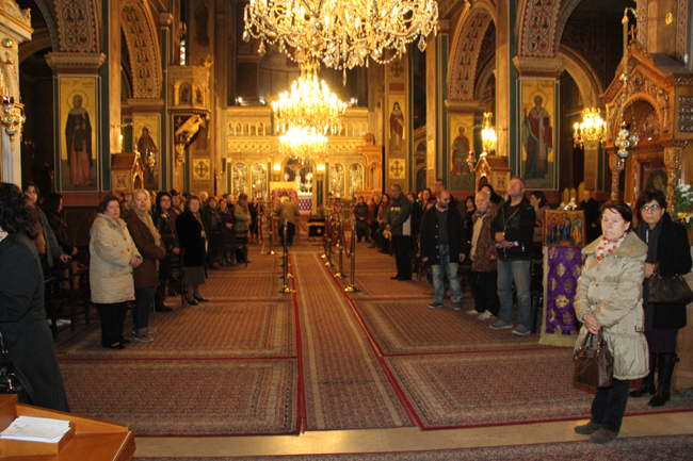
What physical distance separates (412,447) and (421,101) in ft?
94.3

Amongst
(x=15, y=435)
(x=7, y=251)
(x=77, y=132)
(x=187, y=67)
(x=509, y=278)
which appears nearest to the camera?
(x=15, y=435)

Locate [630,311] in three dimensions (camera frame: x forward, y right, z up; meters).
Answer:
(3.06, 1.63, -0.47)

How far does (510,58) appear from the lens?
10.4 metres

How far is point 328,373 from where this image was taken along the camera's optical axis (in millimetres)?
4527

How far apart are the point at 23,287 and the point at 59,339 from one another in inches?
136

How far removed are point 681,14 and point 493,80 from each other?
17204 millimetres

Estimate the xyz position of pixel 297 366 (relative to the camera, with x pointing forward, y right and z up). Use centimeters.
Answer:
(473, -43, -121)

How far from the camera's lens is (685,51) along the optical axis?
6.14 metres

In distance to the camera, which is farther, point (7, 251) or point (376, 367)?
point (376, 367)

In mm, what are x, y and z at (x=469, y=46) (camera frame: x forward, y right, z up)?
(14055, 3250, 4867)

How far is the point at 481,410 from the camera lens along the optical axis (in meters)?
3.73

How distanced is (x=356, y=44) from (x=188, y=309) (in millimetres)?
5146

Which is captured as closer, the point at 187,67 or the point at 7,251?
the point at 7,251

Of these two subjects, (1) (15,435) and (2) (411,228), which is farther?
(2) (411,228)

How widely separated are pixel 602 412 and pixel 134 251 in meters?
4.22

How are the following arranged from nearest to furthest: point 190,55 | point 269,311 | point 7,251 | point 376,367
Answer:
point 7,251 < point 376,367 < point 269,311 < point 190,55

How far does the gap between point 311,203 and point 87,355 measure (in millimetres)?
20906

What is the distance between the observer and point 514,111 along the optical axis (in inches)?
408

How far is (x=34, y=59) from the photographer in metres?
20.1

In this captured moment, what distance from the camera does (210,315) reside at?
6.75 m

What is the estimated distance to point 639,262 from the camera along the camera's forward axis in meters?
3.01

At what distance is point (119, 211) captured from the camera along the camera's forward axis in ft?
17.2
